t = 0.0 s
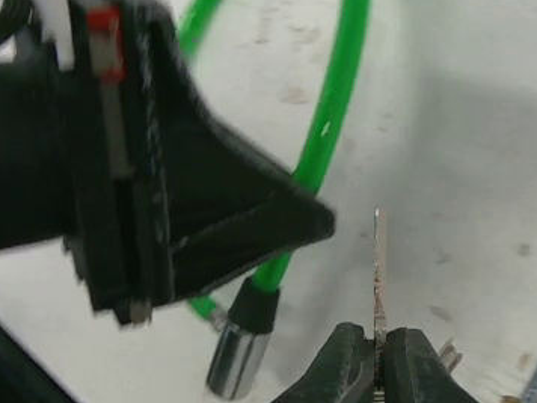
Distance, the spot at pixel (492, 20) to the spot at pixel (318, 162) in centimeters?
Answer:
about 9.8 centimeters
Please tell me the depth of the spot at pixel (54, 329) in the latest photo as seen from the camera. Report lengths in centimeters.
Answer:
about 47.8 centimeters
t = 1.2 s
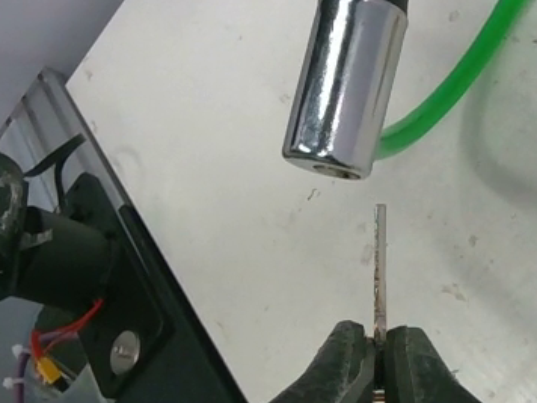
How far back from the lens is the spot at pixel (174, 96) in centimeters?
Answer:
about 54.4 centimeters
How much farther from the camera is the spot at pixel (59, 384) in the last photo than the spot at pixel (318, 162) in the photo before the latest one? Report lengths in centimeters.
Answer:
22.6 centimeters
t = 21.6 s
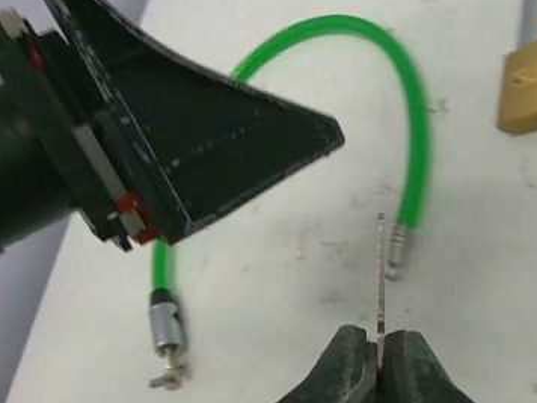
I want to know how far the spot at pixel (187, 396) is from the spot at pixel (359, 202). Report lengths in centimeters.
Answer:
about 19.8 centimeters
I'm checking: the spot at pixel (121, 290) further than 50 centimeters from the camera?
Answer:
yep
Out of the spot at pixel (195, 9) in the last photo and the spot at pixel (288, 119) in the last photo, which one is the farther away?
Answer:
the spot at pixel (195, 9) in the last photo
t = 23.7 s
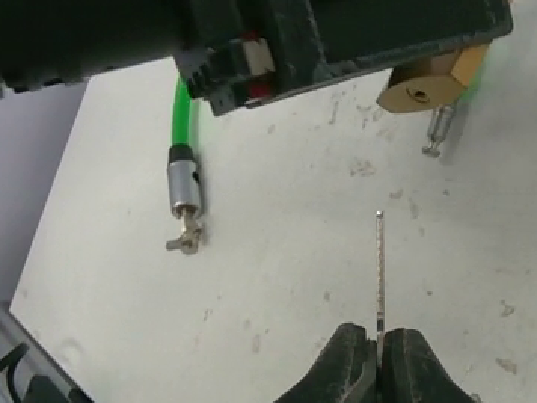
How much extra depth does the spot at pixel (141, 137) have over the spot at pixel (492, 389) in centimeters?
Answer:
about 35.2 centimeters
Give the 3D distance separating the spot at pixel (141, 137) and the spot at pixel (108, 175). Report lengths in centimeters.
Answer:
about 5.5 centimeters
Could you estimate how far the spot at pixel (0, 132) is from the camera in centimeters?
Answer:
about 75.9 centimeters
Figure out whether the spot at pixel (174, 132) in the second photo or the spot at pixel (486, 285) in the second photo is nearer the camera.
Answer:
the spot at pixel (486, 285) in the second photo
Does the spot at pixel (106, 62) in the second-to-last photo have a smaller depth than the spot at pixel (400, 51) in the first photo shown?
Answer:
yep
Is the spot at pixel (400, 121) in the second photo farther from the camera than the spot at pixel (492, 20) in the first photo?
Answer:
yep
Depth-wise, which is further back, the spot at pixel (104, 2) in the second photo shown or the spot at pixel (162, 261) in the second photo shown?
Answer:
the spot at pixel (104, 2) in the second photo shown
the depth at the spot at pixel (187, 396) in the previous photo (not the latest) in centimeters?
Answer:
about 49.2 centimeters
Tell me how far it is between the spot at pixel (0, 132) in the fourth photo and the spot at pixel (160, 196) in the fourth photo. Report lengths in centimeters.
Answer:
about 29.3 centimeters
